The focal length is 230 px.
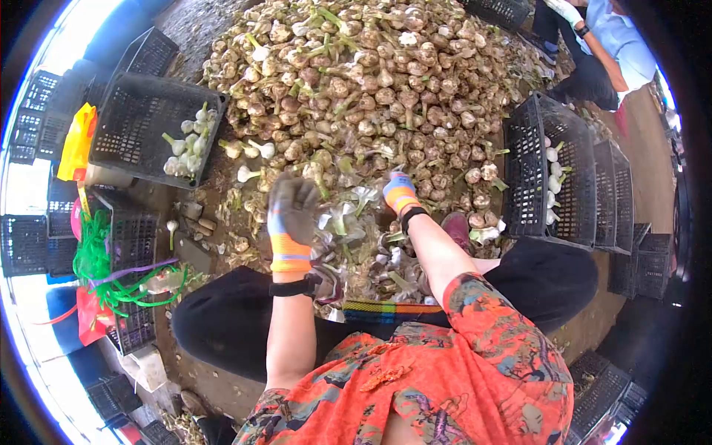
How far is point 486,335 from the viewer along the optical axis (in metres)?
0.186

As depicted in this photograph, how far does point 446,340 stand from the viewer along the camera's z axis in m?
0.236

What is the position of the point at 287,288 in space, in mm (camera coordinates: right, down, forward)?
(-87, 104, 338)

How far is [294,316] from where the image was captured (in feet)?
1.031

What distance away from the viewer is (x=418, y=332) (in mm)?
339

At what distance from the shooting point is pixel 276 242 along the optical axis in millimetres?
337

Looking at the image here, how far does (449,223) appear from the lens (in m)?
0.607

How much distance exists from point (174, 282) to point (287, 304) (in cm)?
63.2

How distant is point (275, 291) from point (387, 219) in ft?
1.388

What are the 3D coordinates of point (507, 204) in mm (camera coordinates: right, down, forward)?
(539, -57, 611)

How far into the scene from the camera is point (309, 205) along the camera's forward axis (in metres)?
0.412

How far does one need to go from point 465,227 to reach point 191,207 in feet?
3.092

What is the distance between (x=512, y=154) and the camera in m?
0.582

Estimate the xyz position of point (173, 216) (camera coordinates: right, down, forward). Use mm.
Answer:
(-672, -20, 716)

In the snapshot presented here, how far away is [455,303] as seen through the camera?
0.261m

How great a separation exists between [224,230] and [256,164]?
0.808 ft

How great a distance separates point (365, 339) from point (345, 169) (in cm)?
45.1
